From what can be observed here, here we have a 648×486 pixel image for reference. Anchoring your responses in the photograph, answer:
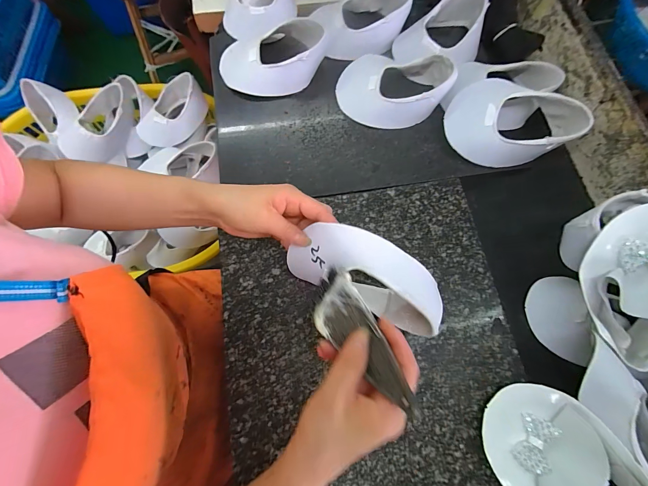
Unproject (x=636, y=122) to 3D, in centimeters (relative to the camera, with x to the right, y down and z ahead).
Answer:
(38.8, -15.0, 37.5)

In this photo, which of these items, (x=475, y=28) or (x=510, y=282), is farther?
(x=475, y=28)

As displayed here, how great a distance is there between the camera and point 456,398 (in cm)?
34.8

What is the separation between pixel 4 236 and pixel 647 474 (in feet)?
1.845

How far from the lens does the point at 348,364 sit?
0.234m

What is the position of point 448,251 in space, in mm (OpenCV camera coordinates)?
(166, 11, 402)

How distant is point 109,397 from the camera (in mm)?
192

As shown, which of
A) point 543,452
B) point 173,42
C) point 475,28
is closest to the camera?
point 543,452

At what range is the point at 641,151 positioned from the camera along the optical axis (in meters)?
0.374

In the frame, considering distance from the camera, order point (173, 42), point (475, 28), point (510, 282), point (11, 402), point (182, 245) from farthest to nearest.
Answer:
point (173, 42) → point (182, 245) → point (475, 28) → point (510, 282) → point (11, 402)

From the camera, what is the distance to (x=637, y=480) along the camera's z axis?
11.23 inches

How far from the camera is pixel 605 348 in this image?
322 millimetres

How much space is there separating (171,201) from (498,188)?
1.429 feet

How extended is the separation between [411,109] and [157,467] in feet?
1.628

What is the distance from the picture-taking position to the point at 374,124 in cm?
46.0

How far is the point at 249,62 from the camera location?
1.529 ft

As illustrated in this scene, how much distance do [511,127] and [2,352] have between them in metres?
0.595

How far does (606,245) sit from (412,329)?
22.7 cm

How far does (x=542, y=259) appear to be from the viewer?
412 mm

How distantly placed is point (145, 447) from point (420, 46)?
1.982 feet

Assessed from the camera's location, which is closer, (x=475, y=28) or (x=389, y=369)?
(x=389, y=369)

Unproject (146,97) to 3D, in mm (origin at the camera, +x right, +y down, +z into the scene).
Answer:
(-410, -337, 698)
